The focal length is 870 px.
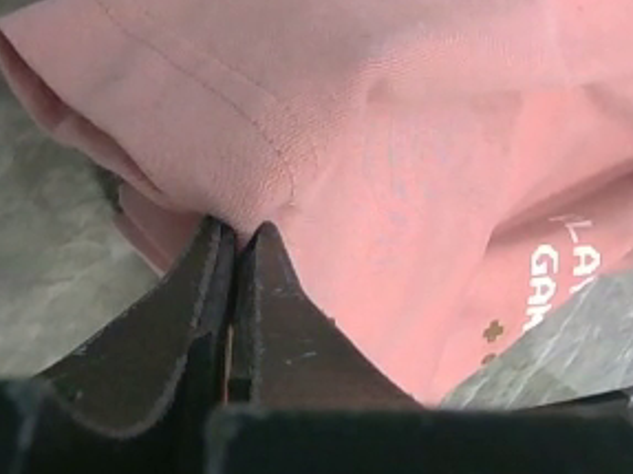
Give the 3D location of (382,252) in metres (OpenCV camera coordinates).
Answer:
(0.020, 0.004, 0.263)

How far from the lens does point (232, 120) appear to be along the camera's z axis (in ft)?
0.59

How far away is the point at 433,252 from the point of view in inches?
11.14

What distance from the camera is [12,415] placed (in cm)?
3.7

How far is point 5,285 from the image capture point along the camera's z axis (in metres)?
0.23

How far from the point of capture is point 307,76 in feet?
0.64

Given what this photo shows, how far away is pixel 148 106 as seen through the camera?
17.9 cm

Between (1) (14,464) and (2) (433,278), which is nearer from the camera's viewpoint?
(1) (14,464)

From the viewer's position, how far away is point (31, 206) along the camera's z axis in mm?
225

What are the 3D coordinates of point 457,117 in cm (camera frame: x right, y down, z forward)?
(4.3, -3.7, 26.5)

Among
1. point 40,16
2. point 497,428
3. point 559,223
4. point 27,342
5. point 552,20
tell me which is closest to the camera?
point 497,428

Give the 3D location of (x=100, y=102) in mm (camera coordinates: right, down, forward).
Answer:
(-46, -28, 179)

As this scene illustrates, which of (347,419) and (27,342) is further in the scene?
(27,342)

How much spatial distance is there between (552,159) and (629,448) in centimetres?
32.6

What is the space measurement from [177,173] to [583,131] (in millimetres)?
230

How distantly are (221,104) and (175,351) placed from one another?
3.99 inches

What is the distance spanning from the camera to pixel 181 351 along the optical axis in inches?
3.49

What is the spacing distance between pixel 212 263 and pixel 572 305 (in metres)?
0.39

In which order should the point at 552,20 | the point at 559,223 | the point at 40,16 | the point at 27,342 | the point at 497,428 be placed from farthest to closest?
1. the point at 559,223
2. the point at 552,20
3. the point at 27,342
4. the point at 40,16
5. the point at 497,428

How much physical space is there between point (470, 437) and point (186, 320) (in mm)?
67

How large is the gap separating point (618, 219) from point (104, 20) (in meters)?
0.27

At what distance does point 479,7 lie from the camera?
24.1 cm

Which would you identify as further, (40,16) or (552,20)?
(552,20)
